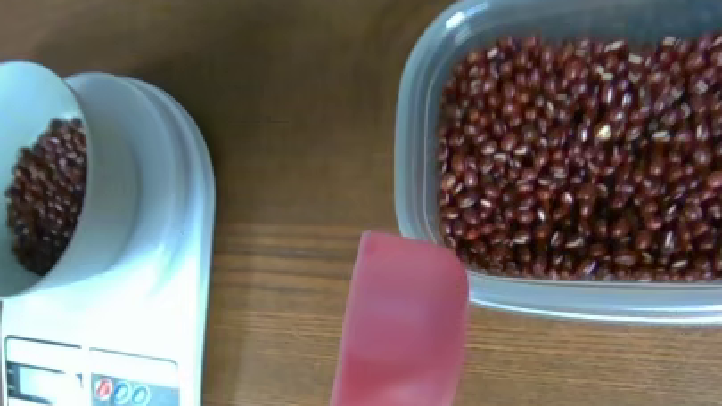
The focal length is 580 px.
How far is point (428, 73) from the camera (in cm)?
22.0
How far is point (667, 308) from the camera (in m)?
0.183
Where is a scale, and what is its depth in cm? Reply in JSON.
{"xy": [102, 337], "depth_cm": 34.2}
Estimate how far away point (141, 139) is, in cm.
31.6
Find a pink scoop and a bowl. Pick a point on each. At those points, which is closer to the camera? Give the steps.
Pink scoop: pixel (407, 303), depth ≈ 12.1 cm
Bowl: pixel (4, 109), depth ≈ 31.6 cm
Depths: 12.1 < 31.6
Closer: pink scoop
